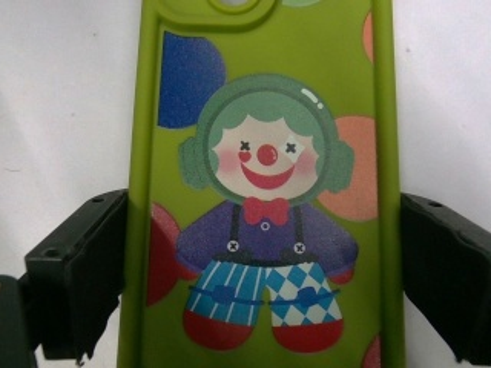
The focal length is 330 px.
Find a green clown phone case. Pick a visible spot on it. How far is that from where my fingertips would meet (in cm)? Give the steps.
Where the fingertips would meet: at (253, 203), depth ~ 11.2 cm
Green clown phone case: at (264, 267), depth ~ 7.9 cm
Forward = object depth - fingertip depth = 7.9 - 11.2 = -3.3 cm
Right of the fingertips ~ 0.0 cm
Down from the fingertips ~ 1.3 cm
Total distance = sqrt(forward**2 + right**2 + down**2) = sqrt((-3.3)**2 + 0.0**2 + 1.3**2) = 3.5 cm
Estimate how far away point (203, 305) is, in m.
0.078
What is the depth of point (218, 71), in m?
0.087
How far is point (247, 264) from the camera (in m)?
0.079
